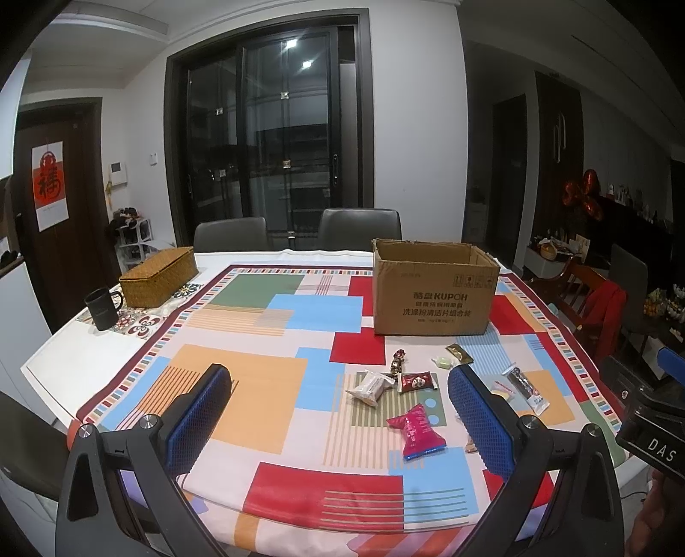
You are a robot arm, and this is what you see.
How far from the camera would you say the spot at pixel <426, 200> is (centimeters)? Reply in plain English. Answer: The spot at pixel <426, 200> sits about 151 cm away.
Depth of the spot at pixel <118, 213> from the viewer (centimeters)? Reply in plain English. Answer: Around 154 cm.
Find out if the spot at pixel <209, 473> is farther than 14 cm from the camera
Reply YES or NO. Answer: YES
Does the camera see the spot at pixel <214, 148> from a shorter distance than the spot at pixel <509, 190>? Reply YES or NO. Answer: YES
